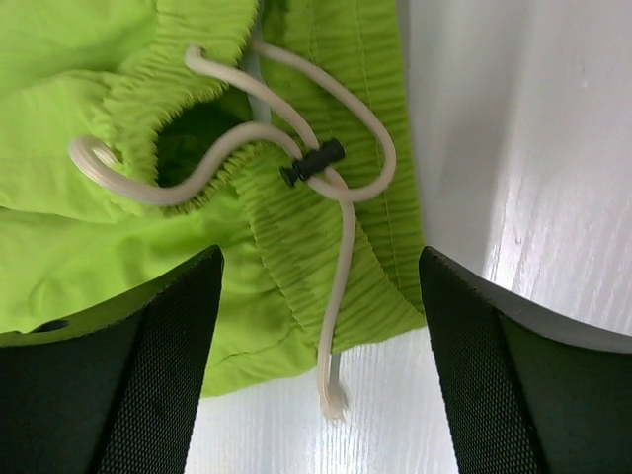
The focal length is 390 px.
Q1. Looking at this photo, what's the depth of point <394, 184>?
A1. Roughly 18.1 cm.

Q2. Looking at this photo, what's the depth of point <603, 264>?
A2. Roughly 18.1 cm.

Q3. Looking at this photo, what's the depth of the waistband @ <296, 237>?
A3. Roughly 18.0 cm.

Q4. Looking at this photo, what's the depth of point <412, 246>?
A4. Roughly 18.5 cm.

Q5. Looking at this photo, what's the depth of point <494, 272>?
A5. Roughly 19.4 cm.

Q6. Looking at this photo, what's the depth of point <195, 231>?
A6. Roughly 20.3 cm.

